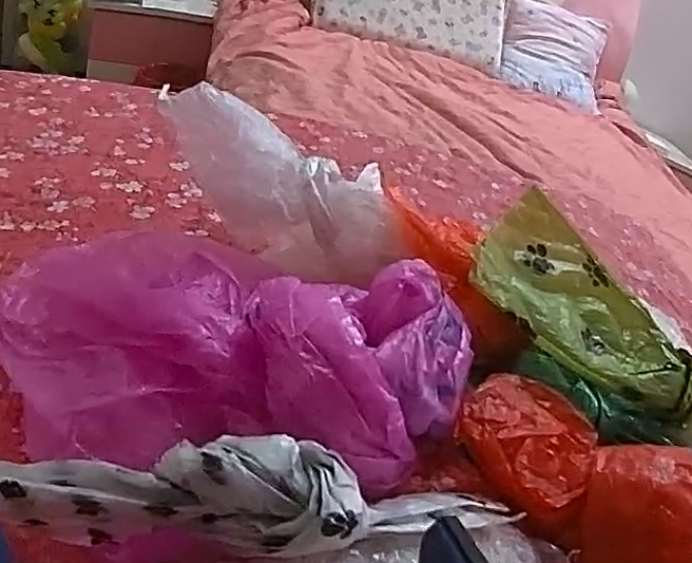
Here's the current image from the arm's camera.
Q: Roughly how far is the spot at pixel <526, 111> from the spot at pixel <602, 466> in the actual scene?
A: Approximately 1873 millimetres
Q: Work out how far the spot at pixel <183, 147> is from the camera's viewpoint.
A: Approximately 229 millimetres
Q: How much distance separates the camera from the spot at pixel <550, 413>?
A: Approximately 224 millimetres
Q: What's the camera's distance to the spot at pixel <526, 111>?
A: Approximately 1909 millimetres
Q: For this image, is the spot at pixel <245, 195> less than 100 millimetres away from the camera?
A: No
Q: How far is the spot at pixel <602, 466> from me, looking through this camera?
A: Approximately 195 millimetres
